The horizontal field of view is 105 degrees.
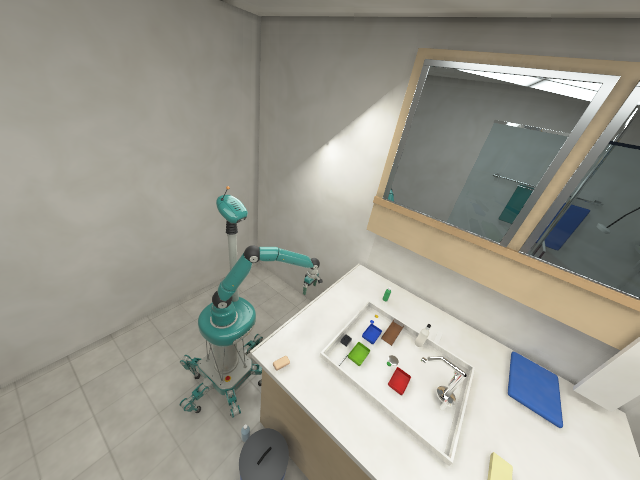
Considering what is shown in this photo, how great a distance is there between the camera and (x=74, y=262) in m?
1.832

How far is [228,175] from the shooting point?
2536 mm

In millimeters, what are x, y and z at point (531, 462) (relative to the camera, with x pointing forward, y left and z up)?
(1167, -1009, -1062)

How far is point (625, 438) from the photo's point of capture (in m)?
1.326

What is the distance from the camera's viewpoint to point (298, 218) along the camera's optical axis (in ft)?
8.696

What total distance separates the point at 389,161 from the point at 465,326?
135.4 cm

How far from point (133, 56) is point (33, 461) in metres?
2.650

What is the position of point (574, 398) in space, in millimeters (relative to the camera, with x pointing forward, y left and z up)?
(1479, -1540, -959)

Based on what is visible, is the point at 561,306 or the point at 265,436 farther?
the point at 265,436

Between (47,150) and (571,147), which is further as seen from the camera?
(47,150)

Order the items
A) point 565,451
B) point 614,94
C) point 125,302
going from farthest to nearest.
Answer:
1. point 125,302
2. point 565,451
3. point 614,94

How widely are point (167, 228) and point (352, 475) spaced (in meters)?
2.297

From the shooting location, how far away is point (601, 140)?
1.082 metres

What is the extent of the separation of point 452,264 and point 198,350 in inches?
90.53

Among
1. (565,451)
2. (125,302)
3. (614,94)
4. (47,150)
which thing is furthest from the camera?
(125,302)

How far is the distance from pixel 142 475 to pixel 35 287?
146.2cm

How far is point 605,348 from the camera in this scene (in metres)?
1.420

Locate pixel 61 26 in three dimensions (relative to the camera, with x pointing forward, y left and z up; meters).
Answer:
(1.328, 1.404, 1.160)

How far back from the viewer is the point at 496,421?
1300 millimetres

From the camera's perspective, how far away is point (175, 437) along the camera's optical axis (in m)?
1.730

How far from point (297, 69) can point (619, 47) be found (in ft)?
6.158

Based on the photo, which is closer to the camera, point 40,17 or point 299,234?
point 40,17

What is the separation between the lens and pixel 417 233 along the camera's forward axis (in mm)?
1759
